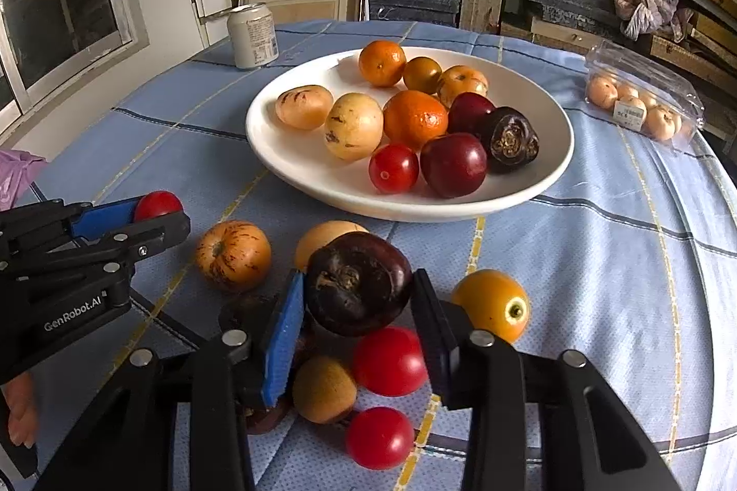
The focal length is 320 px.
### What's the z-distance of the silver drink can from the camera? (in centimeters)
35.7

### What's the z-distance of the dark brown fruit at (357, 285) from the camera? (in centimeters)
11.2

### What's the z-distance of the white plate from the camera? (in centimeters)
22.5

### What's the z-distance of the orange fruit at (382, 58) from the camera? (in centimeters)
28.1

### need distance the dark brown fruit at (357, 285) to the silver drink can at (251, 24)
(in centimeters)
38.5

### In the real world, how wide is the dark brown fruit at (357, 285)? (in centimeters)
3.8

